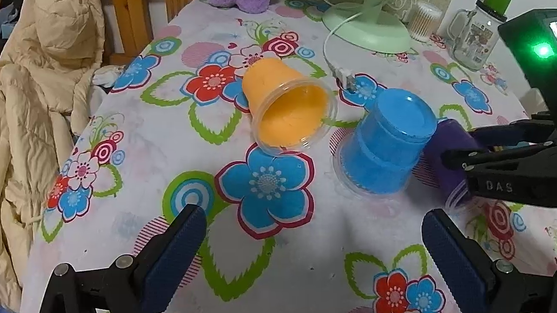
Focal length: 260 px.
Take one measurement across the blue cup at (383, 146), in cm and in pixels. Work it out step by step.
Real span ≈ 9.3 cm
Endpoints: (360, 188), (413, 94)
Apparent span = √((413 - 360)² + (188 - 94)²) = 108 px
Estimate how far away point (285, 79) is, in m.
0.21
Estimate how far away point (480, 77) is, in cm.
45.8
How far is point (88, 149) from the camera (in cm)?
19.4
